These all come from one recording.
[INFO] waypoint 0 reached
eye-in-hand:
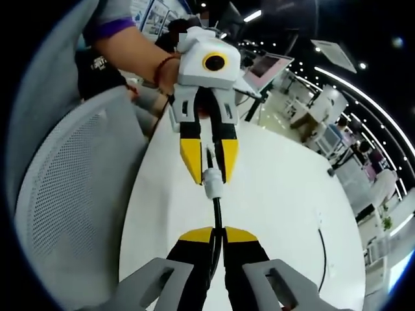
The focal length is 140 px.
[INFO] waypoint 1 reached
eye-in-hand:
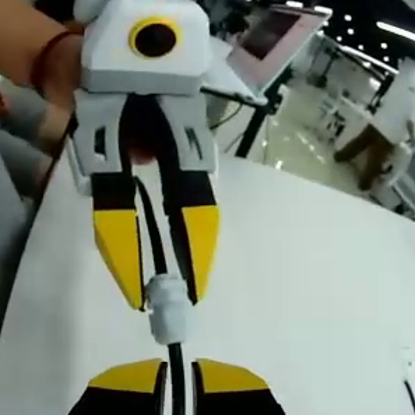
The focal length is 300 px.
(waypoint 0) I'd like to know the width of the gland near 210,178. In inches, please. 0.7 inches.
